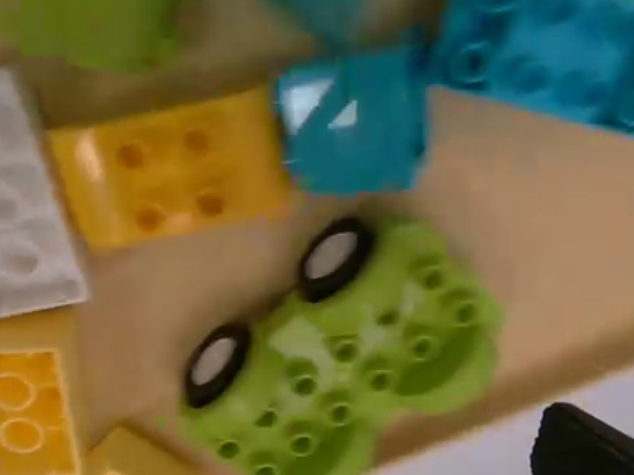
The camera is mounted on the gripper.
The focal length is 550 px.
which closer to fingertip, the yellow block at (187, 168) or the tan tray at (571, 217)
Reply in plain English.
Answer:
Given the yellow block at (187, 168) and the tan tray at (571, 217), the closer one to the gripper is the yellow block.
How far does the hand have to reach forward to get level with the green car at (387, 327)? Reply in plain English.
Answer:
Along where the gripper points, the separation between its tips and the green car at (387, 327) is 66 mm.
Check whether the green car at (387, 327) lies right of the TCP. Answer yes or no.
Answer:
yes
